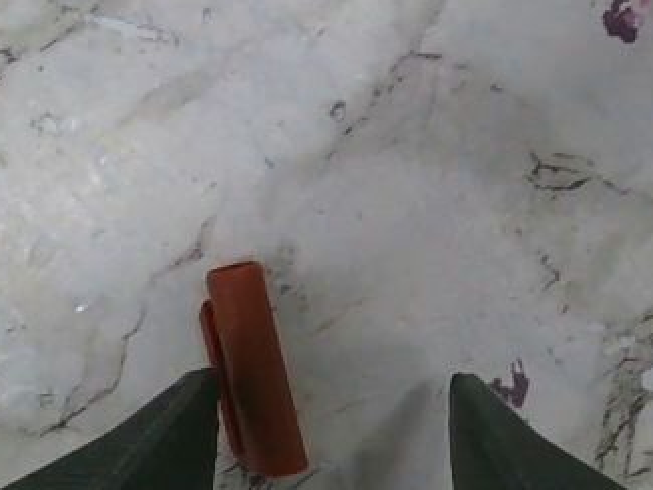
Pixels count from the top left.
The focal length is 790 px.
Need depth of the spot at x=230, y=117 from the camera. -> 15.5 centimetres.
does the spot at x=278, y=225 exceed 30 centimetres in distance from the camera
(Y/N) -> N.
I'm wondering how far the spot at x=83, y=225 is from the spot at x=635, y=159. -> 11.2 centimetres.
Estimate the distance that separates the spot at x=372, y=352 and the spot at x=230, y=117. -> 5.5 centimetres.
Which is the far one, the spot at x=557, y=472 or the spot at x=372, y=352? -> The spot at x=372, y=352.
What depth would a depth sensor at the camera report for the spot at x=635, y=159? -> 16.1 centimetres.
